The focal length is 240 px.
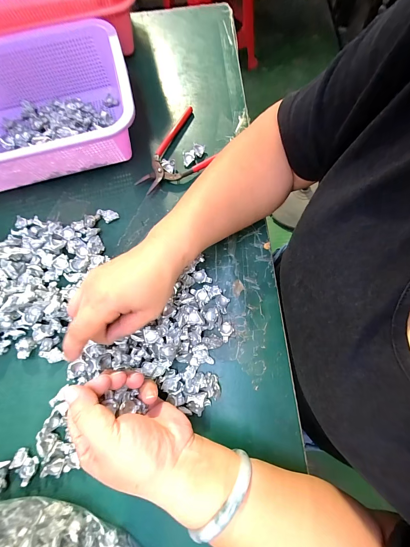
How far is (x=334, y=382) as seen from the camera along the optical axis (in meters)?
0.17

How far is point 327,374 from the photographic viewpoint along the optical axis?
176 millimetres

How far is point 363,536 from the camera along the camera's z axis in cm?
16.6

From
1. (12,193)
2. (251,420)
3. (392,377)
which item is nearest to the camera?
(392,377)

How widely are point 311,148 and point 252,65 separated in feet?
5.11

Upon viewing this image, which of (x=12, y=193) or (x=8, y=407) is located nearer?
(x=8, y=407)

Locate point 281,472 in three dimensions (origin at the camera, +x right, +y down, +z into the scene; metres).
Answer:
(0.071, 0.184, 0.207)

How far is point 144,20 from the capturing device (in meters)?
0.45

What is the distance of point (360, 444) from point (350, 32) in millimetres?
2062

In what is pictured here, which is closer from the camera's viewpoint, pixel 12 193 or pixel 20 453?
pixel 20 453

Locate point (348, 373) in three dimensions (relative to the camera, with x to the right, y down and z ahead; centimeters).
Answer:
(10.4, 7.2, 16.3)

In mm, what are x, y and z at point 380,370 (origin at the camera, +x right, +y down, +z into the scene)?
(116, 64, 146)

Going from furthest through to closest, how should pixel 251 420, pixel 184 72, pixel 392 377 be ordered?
pixel 184 72 → pixel 251 420 → pixel 392 377

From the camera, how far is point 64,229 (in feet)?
1.07

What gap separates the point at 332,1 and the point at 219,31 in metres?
1.81

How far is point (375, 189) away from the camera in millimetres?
161

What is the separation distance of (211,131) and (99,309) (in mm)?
311

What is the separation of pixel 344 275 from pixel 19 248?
1.182 feet

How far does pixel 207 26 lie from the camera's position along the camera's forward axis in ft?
1.44

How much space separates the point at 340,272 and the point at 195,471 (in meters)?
0.19

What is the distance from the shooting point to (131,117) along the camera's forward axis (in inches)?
11.67

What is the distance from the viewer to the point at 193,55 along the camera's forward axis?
0.42 meters

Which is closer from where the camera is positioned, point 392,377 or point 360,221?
point 392,377
